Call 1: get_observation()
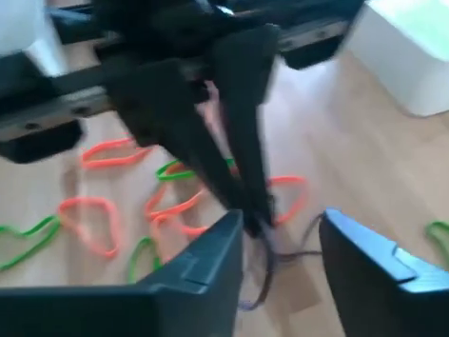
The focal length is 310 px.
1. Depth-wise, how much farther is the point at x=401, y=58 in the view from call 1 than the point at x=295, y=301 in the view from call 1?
Behind the point at x=295, y=301 in the view from call 1, at a greater camera distance, sits the point at x=401, y=58 in the view from call 1, by 8.8cm.
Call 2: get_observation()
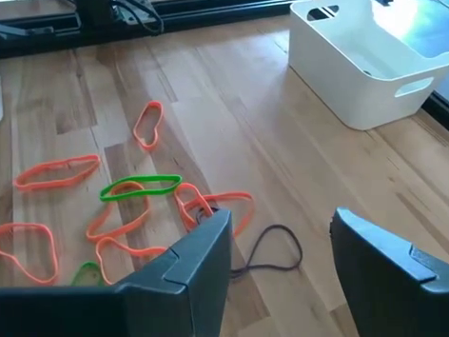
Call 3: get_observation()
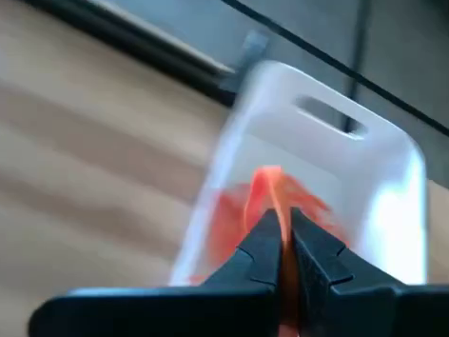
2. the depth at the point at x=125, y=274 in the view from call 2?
The distance from the camera to the point at x=125, y=274 in the view from call 2 is 26.3cm.
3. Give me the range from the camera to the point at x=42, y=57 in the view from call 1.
The photo places the point at x=42, y=57 in the view from call 1 at a depth of 34.3cm.
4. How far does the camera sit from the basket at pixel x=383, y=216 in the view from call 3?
The camera is separated from the basket at pixel x=383, y=216 in the view from call 3 by 22.9cm.
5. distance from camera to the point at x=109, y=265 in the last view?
The point at x=109, y=265 in the last view lies at roughly 20.2cm from the camera.
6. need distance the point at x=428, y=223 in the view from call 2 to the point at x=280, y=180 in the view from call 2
Taking depth into account, the point at x=428, y=223 in the view from call 2 and the point at x=280, y=180 in the view from call 2 are 15.5cm apart.
